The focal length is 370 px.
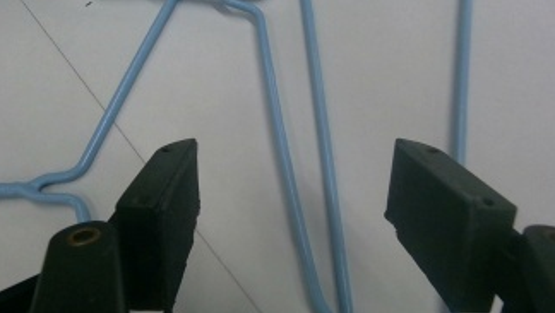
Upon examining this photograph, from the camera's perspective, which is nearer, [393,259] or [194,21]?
[393,259]

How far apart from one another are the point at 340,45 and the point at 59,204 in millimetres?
138

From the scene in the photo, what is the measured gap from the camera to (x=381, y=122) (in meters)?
0.162

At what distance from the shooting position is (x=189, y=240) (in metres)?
0.087

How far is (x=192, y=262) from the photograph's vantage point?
14.0cm

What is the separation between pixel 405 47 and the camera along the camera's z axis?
0.174m

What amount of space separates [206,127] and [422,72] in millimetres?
100

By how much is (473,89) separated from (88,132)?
0.169m

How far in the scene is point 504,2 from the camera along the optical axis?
18.5cm

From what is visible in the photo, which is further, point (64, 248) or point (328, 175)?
point (328, 175)

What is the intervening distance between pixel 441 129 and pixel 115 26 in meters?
0.154

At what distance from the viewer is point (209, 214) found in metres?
0.146

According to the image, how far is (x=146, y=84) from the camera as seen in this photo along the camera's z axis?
6.35 inches

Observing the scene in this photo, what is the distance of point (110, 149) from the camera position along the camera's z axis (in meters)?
0.152

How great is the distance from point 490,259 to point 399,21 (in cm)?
13.6

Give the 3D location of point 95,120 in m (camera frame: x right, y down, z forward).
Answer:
(-0.078, -0.015, 0.155)

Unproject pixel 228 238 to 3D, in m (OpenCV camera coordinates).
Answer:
(-0.019, 0.032, 0.143)

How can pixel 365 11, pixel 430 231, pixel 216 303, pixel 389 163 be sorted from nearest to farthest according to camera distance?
pixel 430 231, pixel 216 303, pixel 389 163, pixel 365 11

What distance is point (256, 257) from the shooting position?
0.142 meters

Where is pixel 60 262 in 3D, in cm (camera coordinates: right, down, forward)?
(-3.4, 1.7, 5.7)

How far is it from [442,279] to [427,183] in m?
0.020

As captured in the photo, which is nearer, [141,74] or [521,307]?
[521,307]

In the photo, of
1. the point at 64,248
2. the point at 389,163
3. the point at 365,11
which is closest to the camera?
the point at 64,248
